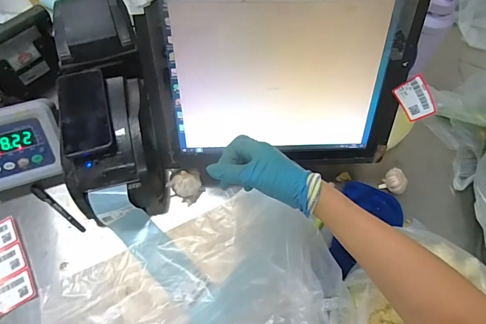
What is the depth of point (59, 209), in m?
0.651
